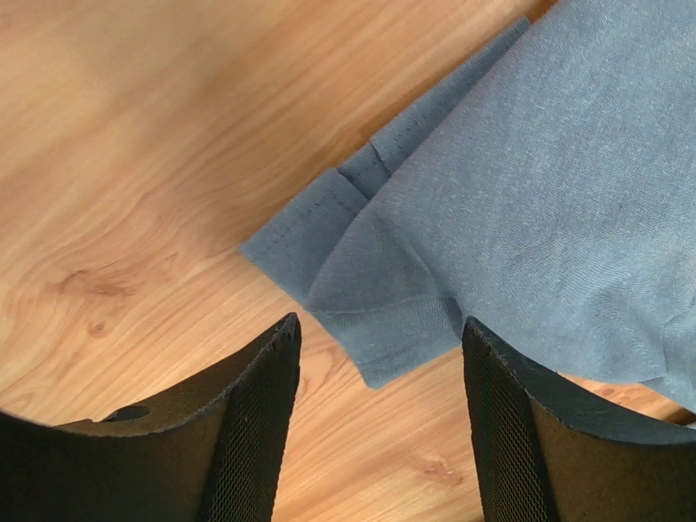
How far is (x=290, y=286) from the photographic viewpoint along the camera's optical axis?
0.171m

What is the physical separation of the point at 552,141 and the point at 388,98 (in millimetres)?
53

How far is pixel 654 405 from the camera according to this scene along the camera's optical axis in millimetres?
214

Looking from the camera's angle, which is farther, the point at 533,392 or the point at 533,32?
the point at 533,32

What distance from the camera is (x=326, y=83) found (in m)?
0.140

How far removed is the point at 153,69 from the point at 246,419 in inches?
4.05

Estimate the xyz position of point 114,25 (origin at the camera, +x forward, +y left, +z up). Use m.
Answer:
(0.131, 0.063, 0.064)

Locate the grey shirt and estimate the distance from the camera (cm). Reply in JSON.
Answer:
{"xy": [610, 196], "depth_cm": 15.1}

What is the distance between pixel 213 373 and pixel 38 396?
149mm

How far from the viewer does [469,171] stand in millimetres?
147

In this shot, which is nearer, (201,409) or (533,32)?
(201,409)

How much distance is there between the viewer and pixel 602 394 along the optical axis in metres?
0.208

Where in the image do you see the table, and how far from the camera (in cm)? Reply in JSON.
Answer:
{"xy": [76, 163], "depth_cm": 15.1}

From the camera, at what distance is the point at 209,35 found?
0.436ft

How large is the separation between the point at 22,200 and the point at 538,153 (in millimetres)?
165

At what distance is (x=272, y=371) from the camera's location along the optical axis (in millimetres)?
110

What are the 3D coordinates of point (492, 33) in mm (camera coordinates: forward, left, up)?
(132, -42, 65)

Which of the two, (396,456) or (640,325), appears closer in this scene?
(640,325)

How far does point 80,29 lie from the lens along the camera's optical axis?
5.20 inches
